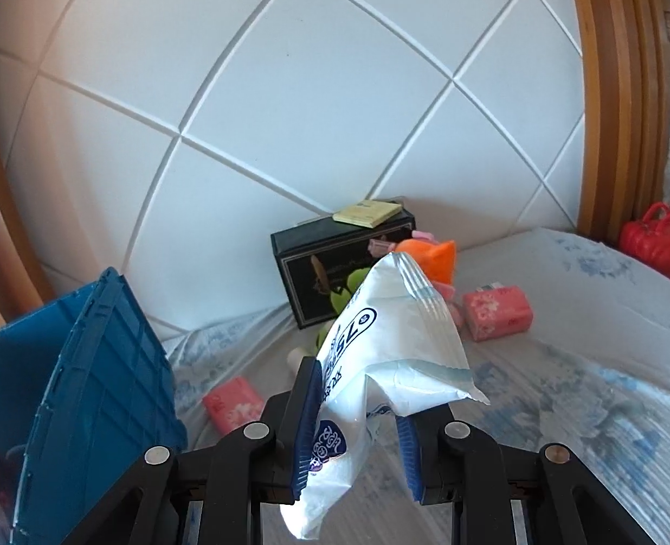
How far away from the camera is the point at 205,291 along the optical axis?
0.752 meters

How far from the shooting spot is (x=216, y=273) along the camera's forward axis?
2.420ft

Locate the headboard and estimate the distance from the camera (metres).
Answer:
(283, 72), 0.572 metres

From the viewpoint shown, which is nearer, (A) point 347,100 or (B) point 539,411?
(B) point 539,411

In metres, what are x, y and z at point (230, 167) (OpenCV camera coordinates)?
(-0.216, -0.214, 0.639)

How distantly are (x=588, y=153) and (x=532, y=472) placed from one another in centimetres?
104.2

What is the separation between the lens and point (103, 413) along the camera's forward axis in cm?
24.6

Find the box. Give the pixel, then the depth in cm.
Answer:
(334, 269), 64.7 cm

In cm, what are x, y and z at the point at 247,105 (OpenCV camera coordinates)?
(-17.7, -32.9, 58.8)

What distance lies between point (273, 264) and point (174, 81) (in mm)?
462

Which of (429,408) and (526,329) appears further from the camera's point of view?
(526,329)

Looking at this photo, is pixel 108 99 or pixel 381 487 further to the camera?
pixel 108 99

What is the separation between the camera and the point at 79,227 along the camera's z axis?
23.52 inches

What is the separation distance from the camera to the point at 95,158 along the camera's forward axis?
0.546m

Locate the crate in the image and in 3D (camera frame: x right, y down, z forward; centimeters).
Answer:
[109, 358], at (-25.2, 9.3, 30.1)

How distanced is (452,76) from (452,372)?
77.0 centimetres

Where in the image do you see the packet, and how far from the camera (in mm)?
[395,337], 93 mm

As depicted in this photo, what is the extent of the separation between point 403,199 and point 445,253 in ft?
0.803

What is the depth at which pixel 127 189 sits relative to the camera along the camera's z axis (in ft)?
1.962

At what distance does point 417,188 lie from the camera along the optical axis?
0.756 metres

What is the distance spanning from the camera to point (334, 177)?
0.702 meters
